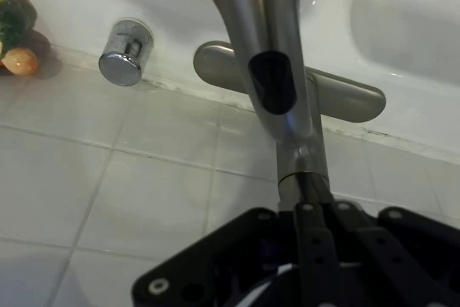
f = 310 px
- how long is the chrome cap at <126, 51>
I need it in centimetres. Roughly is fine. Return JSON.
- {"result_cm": 7}
